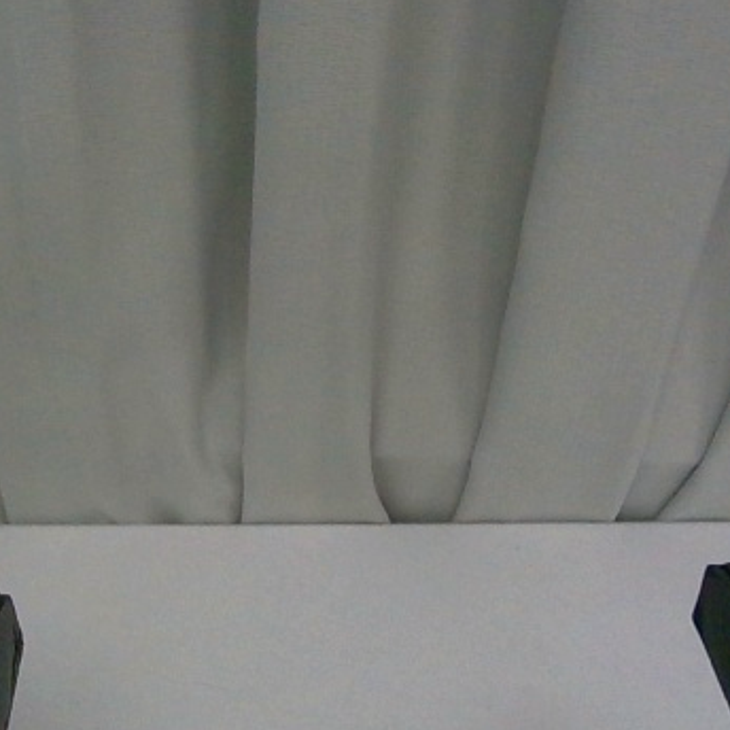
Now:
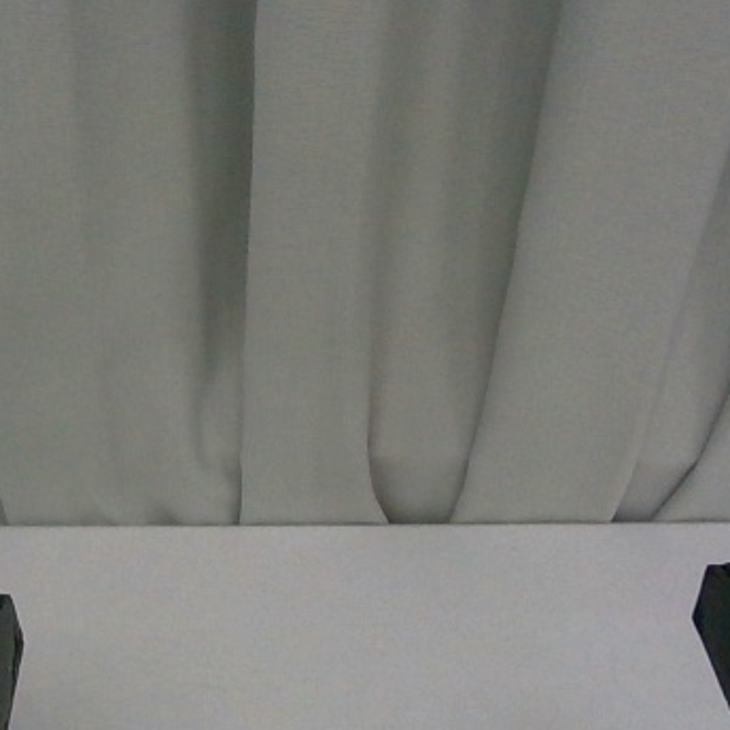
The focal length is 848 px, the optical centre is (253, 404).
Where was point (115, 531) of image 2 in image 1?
[117, 530]
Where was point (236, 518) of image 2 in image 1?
[238, 517]
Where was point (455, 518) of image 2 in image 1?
[458, 517]
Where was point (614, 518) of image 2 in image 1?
[617, 517]
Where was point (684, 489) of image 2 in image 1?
[688, 488]
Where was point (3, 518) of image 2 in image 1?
[4, 517]
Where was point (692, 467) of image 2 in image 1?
[696, 467]
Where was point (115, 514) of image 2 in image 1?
[117, 513]
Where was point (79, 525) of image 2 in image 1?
[81, 523]
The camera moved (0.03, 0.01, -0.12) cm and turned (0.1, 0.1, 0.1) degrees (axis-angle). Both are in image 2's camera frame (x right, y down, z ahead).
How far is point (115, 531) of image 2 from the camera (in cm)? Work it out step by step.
In image 1: (117, 530)
Lens distortion: small
Corrected for the turn = (117, 530) rotated by (-0.1, -0.1, -0.1) degrees = (116, 532)
Shift in x = 116 - 115 = 1 px, too small to triangulate
Estimated depth ≈ 51.5 cm
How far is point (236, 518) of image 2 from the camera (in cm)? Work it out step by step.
In image 1: (238, 517)
Lens distortion: small
Corrected for the turn = (238, 517) rotated by (-0.1, -0.1, -0.1) degrees = (237, 519)
Shift in x = 237 - 236 = 1 px, too small to triangulate
Estimated depth ≈ 51.0 cm
